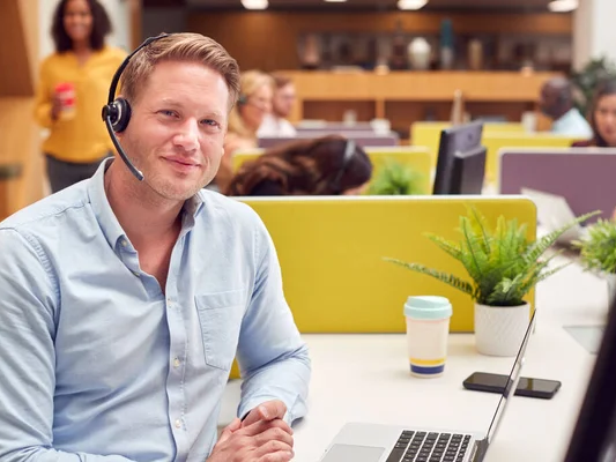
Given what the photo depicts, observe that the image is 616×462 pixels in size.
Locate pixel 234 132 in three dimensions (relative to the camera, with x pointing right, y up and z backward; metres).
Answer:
(-0.35, 0.47, -4.15)

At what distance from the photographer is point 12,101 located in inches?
225

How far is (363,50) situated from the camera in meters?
11.3

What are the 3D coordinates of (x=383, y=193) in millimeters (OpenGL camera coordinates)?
(226, 113, -2603)

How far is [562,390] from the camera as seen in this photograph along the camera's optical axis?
1497mm

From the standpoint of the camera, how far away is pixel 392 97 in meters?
9.28

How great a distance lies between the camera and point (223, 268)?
132cm

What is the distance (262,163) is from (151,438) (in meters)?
1.40

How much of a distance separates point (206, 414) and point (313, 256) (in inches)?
26.6

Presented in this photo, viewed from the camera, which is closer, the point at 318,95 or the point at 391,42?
the point at 318,95

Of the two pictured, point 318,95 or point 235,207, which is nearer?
point 235,207

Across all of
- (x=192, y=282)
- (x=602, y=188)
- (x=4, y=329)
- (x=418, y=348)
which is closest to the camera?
(x=4, y=329)

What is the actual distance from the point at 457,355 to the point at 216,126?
0.75 m

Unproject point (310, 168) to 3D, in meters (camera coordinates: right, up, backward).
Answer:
(0.01, 0.18, -2.50)

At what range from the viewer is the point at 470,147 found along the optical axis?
254 cm

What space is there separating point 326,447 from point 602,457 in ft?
2.76

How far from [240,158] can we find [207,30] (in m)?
8.60

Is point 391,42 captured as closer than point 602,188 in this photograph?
No

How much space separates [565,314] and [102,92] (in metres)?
2.56

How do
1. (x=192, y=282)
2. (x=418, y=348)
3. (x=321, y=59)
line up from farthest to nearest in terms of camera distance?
(x=321, y=59) > (x=418, y=348) > (x=192, y=282)

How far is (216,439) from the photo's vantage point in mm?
1324

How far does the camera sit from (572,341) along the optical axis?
5.87ft

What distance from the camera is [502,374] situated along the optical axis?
1.59 m
